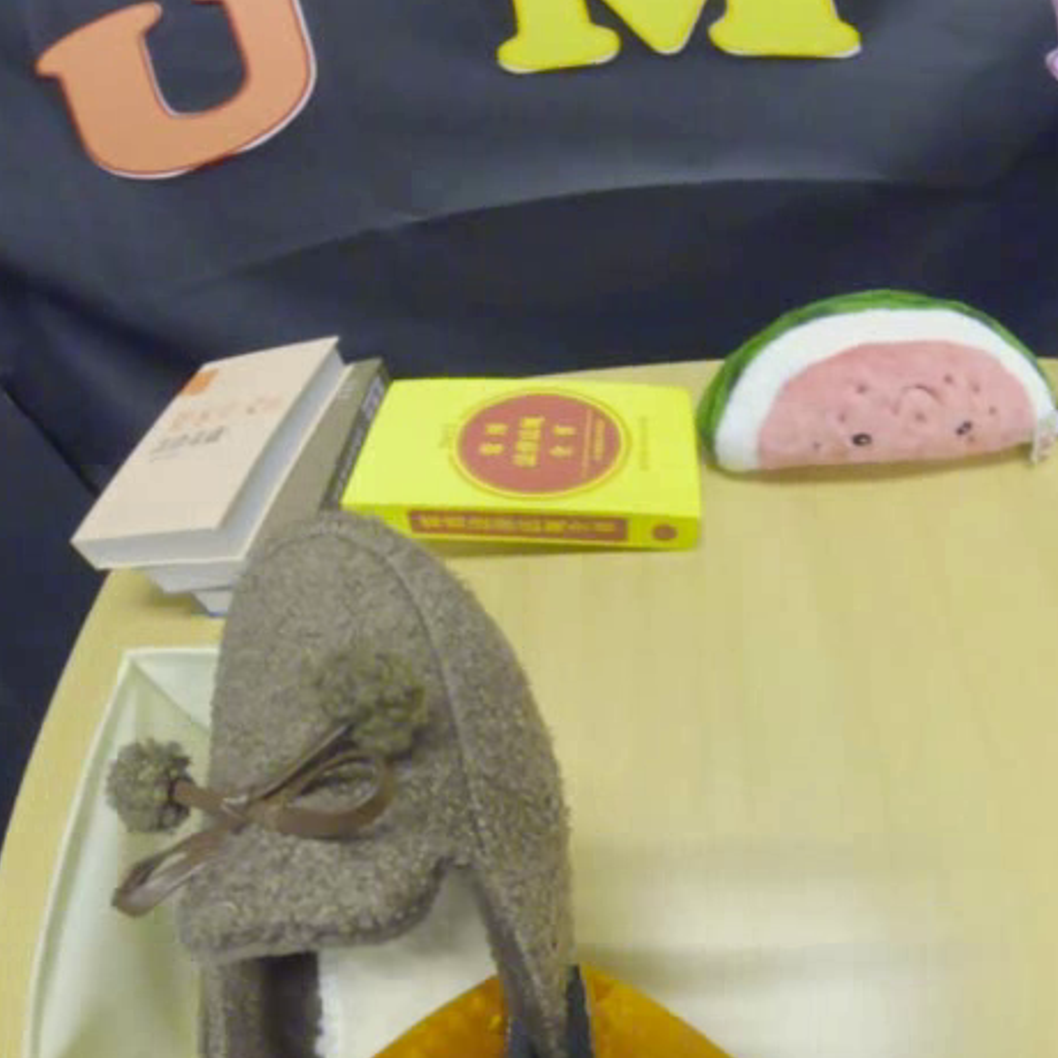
Input: Need to know how long the yellow book located at (514, 461) is before moving on. A rough figure will do. Don't use digits.
Output: Two hundred sixty-five millimetres.
